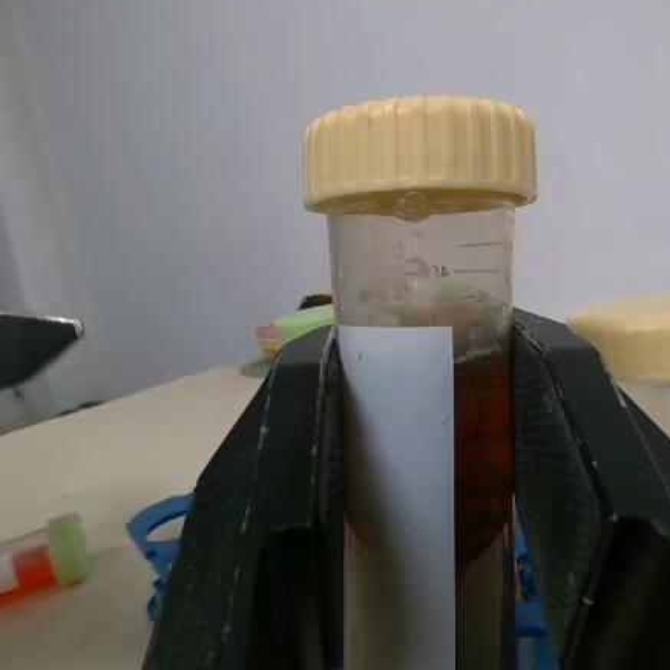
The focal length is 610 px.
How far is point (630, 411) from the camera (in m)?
0.066
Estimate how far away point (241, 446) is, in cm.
6.5
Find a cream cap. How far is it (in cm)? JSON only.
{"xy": [465, 144], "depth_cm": 7.2}
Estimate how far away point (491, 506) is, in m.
0.079
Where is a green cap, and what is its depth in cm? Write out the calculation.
Position in the image: (66, 538)
Opposite edges: (60, 517), (76, 582)
Apparent size = √((76 − 60)² + (582 − 517)²) = 67 px
Physical size ≈ 3.4 cm
Depth = focal length × physical size / apparent size = 610 × 3.4 / 67 = 31.0 cm
